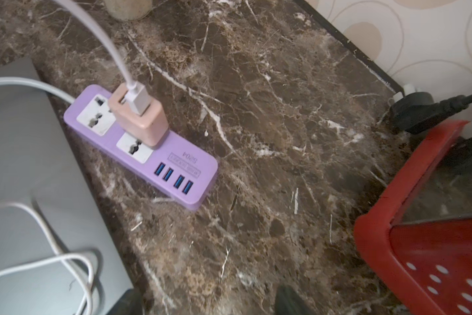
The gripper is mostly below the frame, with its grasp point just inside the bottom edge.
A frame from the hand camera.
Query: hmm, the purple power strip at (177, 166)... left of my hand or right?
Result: Left
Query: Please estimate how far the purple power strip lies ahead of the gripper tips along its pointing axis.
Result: Roughly 12.6 cm
